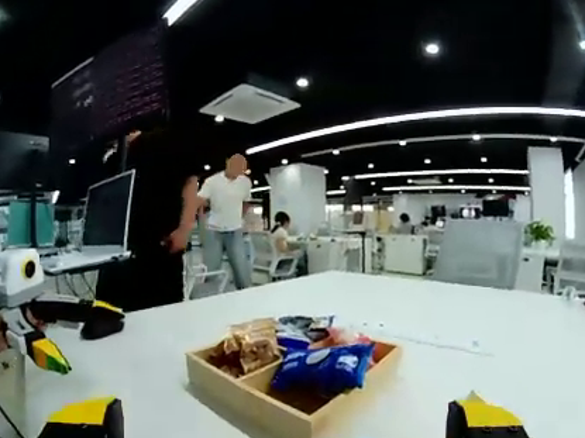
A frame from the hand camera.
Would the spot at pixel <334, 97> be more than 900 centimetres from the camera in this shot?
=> no
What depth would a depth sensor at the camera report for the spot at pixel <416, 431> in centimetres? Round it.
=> approx. 22 centimetres
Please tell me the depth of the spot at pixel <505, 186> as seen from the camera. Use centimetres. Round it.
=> approx. 535 centimetres
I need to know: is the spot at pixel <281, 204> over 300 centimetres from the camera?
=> yes
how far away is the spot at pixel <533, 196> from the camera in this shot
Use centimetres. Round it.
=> approx. 414 centimetres
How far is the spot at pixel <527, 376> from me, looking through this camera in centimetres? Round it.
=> approx. 28 centimetres
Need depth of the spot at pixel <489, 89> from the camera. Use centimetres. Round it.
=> approx. 308 centimetres
